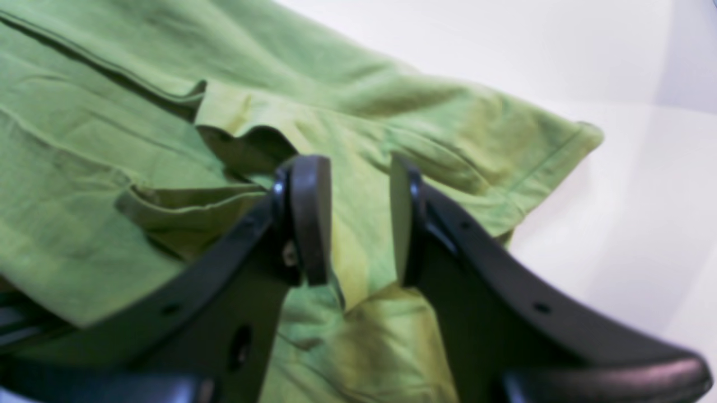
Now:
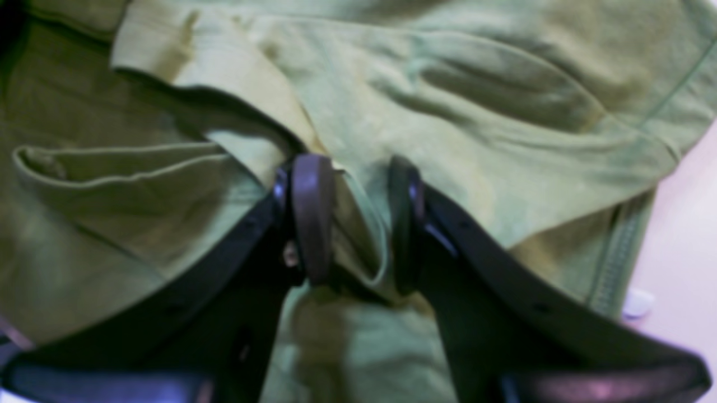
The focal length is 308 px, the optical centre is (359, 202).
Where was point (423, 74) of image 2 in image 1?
[392, 154]
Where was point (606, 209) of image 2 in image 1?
hidden
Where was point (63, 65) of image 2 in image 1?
[154, 112]
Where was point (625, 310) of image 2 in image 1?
hidden
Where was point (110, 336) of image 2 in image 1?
on the gripper
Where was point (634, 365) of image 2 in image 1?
on the gripper
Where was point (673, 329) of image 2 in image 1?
hidden
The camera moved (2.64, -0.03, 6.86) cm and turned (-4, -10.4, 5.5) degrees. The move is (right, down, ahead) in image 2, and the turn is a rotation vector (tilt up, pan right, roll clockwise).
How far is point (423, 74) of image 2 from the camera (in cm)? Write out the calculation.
Match in image 1: (392, 154)
Lens distortion: small
Without the rotation = (392, 154) rotated by (4, 10.4, -5.5) degrees = (445, 124)
Disparity in y = 124 - 74 = 50 px
Pixels from centre = 124 - 202 = -78 px
Depth = (focal length * move down - pixels from centre * move ahead) / disparity = (308 * (-0.03) - (-78) * 6.86) / 50 = (-9.24 - (-535.08)) / 50 = 525.84 / 50 = 10.5 cm
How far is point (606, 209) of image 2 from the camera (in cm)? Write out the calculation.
Match in image 1: hidden, so can't triangulate
Depth ~ 10.6 cm
